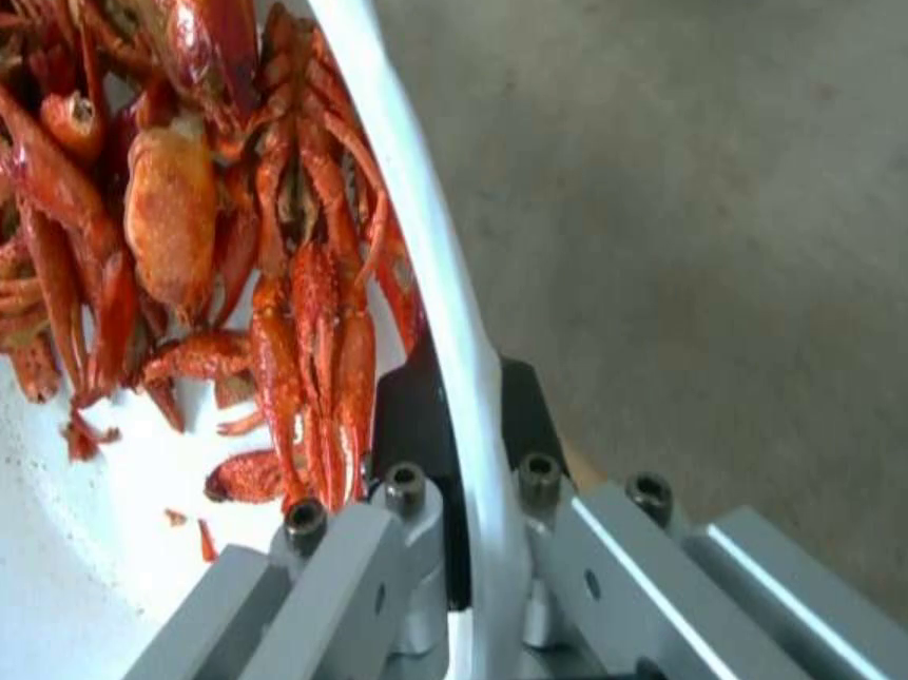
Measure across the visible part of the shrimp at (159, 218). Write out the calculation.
Real size ≈ 2.2 cm
Edge pixels: (124, 216), (215, 223)
Size in the image = √((215 - 124)² + (223 - 216)²) = 91 px
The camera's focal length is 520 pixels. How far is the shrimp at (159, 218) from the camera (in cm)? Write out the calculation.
Distance = focal length × real size / size in the image = 520 × 2.2 / 91 = 12.6 cm
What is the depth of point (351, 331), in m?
0.139
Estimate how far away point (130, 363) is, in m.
0.157
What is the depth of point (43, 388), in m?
0.175
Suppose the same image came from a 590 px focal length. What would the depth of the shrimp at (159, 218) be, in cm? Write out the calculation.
Distance = focal length × real size / size in the image = 590 × 2.2 / 91 = 14.3 cm
